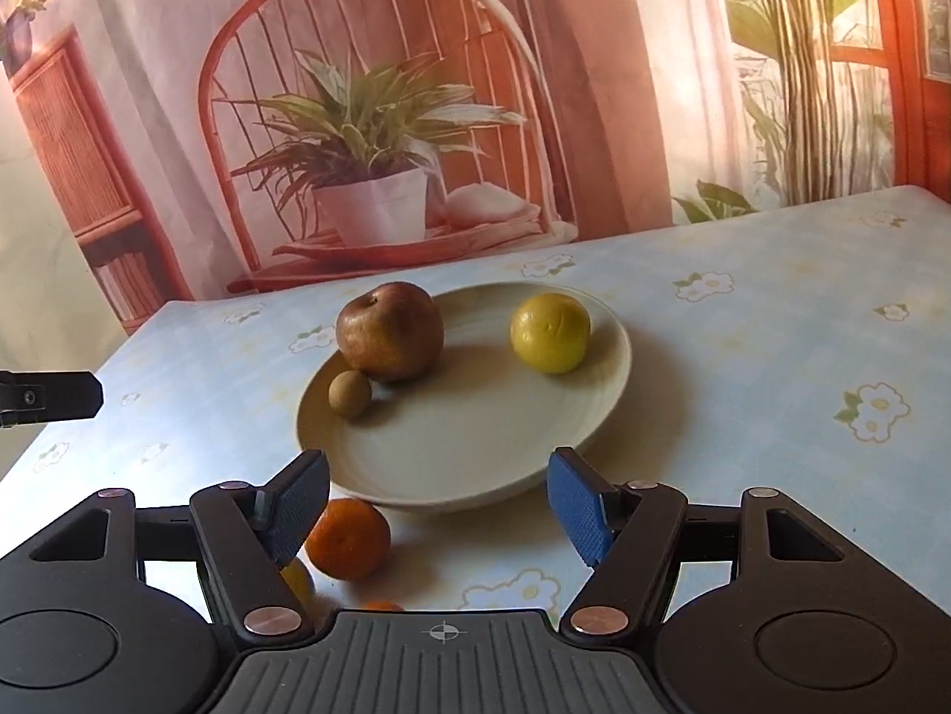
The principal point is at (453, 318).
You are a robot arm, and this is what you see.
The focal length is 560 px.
> Roughly where is the yellow lemon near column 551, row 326 relative to the camera, in cm? Use x right, y down, z forward for the axes and give x, y, z.
(6.2, 0.0, 30.0)
> What are the camera-frame x, y, z coordinates of the brown apple, in cm? The axes are x right, y down, z forward.
(-2.8, 0.1, 33.0)
